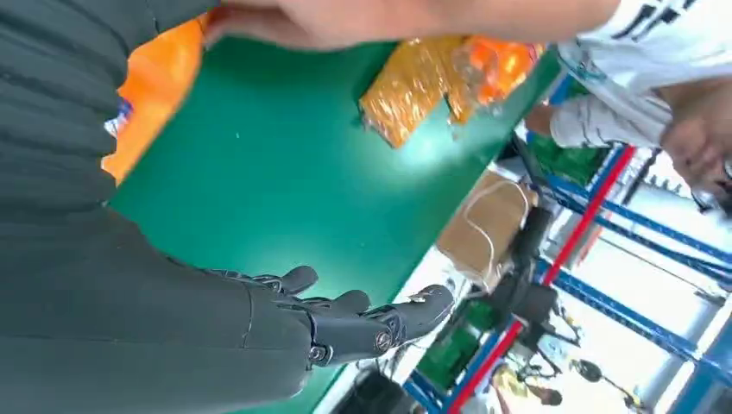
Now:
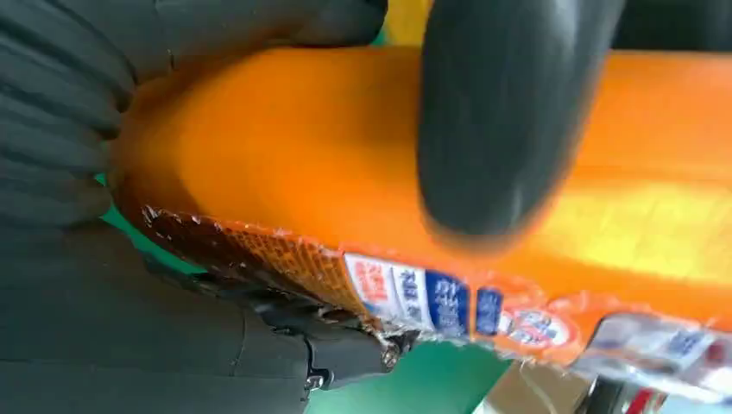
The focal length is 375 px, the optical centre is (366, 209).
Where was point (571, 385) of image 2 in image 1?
[512, 212]
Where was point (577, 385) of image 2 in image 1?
[517, 211]
